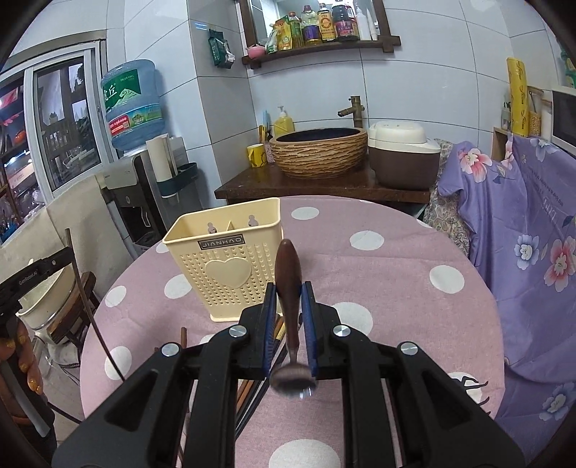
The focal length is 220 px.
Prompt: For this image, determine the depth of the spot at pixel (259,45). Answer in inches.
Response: The spot at pixel (259,45) sits about 31 in away.

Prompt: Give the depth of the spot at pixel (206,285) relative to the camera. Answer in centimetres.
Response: 27 cm.

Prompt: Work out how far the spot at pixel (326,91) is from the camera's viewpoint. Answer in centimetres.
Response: About 89 cm from the camera.

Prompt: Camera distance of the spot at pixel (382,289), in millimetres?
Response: 311 mm from the camera.

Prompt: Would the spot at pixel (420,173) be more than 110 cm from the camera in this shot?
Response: No.

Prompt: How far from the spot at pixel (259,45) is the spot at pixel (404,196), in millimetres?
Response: I get 978 mm.

